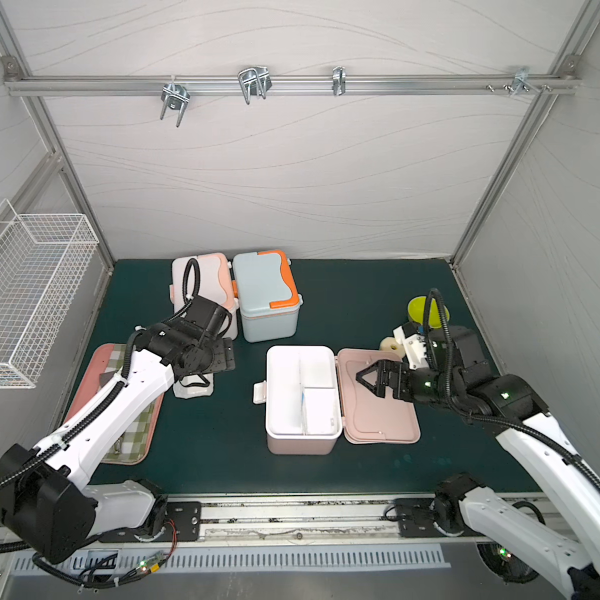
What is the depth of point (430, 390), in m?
0.609
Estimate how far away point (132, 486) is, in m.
0.630
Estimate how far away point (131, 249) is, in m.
1.237
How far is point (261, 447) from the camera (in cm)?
84.4
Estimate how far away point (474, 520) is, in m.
0.620
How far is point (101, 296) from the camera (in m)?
1.206
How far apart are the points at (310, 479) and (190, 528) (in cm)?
26.7
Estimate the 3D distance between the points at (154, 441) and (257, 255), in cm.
54.6
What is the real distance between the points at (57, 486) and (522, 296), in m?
0.921
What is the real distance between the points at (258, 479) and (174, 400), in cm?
27.9
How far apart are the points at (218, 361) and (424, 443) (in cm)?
45.9
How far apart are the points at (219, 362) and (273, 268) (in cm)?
37.9
